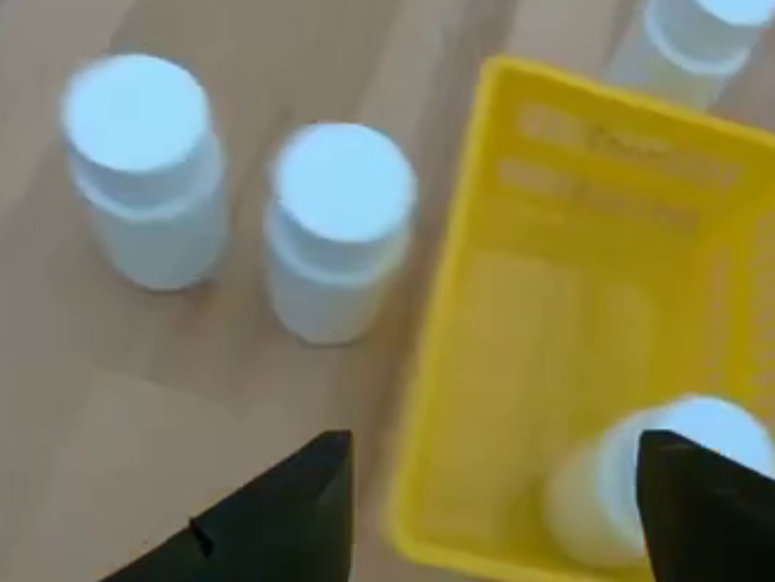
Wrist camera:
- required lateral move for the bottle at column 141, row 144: Left.
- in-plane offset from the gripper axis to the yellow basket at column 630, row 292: Right by 6.7 cm; down by 3.1 cm.
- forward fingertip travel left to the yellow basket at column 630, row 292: 17.2 cm.
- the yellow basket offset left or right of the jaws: Right by 6.7 cm.
